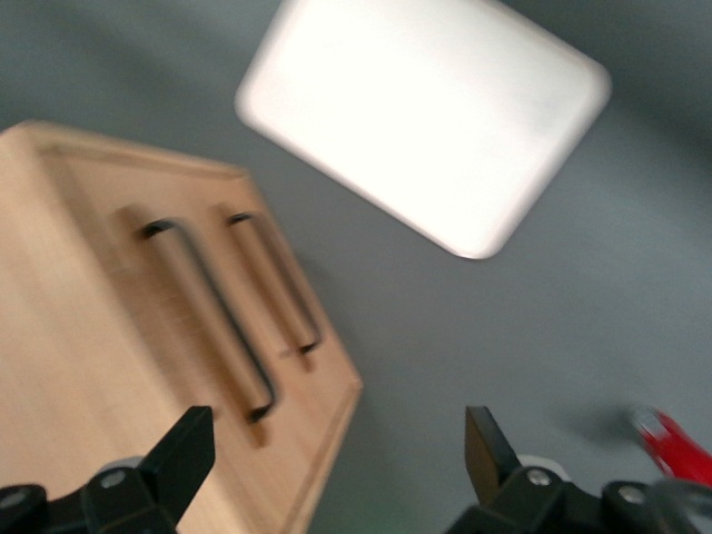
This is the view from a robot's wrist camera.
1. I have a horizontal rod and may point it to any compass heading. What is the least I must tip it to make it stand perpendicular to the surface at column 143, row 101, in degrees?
About 90°
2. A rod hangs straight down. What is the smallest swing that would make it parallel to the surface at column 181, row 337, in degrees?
About 1°
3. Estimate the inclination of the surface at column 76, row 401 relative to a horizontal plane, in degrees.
About 1°
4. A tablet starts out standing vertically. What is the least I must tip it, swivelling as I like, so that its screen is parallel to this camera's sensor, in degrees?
About 77°
